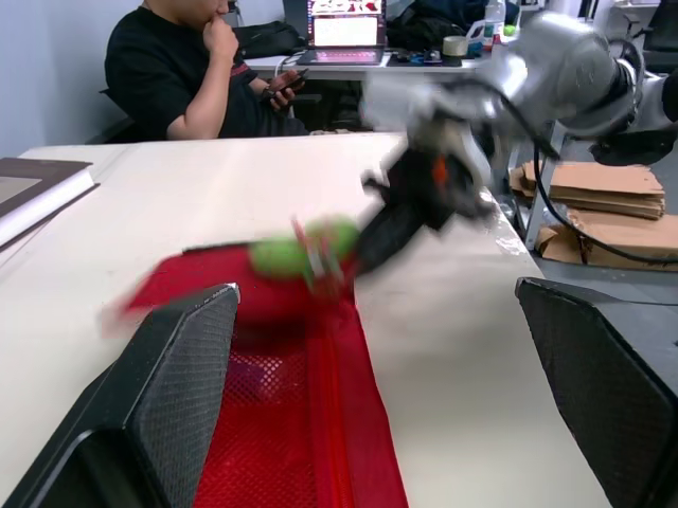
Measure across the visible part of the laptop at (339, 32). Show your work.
True size ~ 25.0 cm
Edges: (308, 32), (385, 32)
Size in pixels = 385 - 308 = 77 px
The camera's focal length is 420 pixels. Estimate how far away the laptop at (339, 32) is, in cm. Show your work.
Distance = focal length * true size / size in pixels = 420 * 25.0 / 77 = 136.4 cm
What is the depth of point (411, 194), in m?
0.287
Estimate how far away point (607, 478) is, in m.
0.070
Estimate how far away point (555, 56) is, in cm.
29.6
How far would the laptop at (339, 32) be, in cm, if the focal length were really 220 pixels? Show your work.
Distance = focal length * true size / size in pixels = 220 * 25.0 / 77 = 71.4 cm
